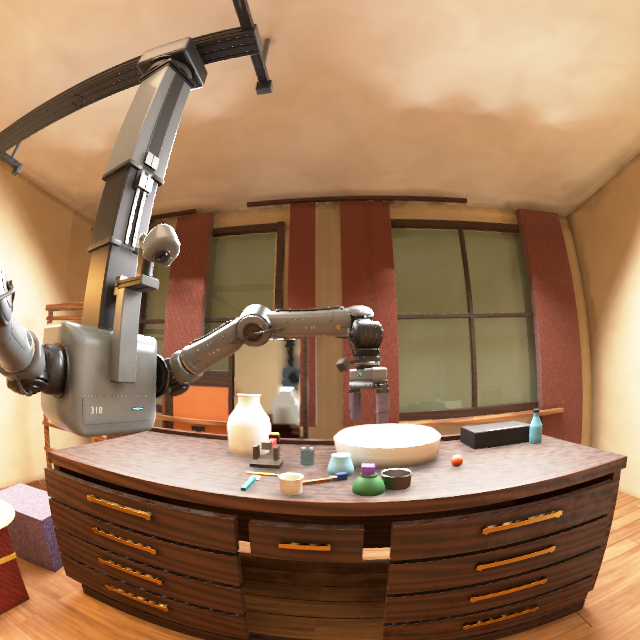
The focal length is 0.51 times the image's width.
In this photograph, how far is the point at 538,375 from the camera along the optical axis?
2.27 metres

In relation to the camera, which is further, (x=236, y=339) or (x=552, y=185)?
(x=552, y=185)

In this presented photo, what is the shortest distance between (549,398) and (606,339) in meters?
0.85

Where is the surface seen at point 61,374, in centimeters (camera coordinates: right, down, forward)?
(-55.9, 11.8, 53.9)

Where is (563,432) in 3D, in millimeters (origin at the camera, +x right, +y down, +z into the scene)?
(2083, 962, 2111)

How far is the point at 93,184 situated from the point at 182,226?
0.95 meters

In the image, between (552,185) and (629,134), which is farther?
(552,185)

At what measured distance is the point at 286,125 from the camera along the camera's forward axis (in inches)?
71.39

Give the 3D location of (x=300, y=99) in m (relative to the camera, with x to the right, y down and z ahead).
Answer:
(-0.114, -1.285, 1.587)

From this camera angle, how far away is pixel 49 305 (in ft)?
6.75

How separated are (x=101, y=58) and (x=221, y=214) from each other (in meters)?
1.95

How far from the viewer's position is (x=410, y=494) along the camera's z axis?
0.92 metres

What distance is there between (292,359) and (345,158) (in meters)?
1.50

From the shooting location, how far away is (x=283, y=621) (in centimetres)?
102.1

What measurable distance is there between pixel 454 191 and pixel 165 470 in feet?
9.41

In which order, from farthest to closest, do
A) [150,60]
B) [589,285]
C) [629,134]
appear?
1. [589,285]
2. [629,134]
3. [150,60]

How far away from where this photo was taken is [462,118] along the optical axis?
164.4 centimetres

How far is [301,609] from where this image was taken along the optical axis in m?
1.12

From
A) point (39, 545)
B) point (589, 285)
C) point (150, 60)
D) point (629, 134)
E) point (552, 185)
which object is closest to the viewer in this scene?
point (150, 60)

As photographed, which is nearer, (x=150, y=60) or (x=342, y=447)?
(x=150, y=60)

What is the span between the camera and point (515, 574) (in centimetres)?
75.5

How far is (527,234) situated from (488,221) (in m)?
0.41

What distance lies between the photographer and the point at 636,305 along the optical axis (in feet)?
5.71
